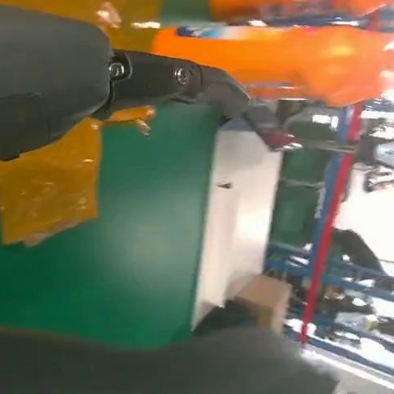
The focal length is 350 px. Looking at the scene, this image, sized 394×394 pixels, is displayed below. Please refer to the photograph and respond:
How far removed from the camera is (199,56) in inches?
15.88

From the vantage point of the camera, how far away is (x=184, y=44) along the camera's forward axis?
1.351 ft

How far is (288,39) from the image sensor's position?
0.36 metres

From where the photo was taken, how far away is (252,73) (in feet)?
1.27

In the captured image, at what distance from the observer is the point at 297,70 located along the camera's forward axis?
0.37 meters

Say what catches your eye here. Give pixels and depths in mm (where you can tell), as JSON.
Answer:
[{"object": "bottles", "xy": [283, 58], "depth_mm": 367}, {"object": "sheet", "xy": [48, 180]}]

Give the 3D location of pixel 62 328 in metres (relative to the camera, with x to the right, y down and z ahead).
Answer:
(-0.154, 0.151, 0.390)

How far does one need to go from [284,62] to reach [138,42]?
0.17 metres

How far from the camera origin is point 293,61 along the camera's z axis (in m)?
0.36

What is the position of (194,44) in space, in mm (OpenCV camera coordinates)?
(-4, -176, 406)

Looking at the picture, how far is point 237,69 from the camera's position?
0.39 metres

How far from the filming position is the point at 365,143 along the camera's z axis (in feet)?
12.15
